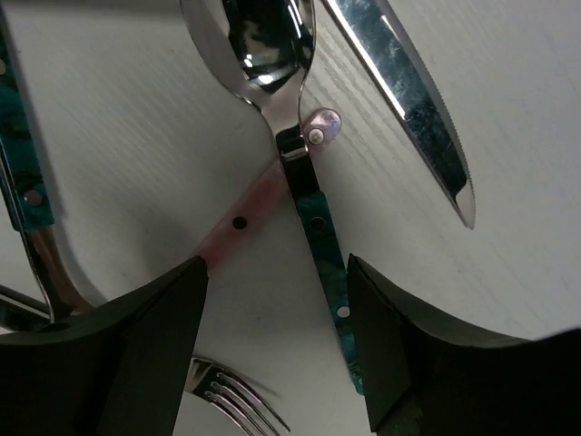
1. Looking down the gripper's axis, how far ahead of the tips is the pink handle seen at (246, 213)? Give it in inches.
0.7 inches.
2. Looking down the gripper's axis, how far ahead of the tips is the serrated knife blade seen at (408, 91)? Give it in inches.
1.8 inches.
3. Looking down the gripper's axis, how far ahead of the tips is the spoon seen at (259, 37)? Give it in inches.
2.0 inches.
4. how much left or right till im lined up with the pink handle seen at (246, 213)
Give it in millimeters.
Left: 13 millimeters.
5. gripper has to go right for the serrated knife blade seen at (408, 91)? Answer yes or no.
Yes.
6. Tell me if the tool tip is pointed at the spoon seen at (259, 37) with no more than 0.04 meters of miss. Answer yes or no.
No.
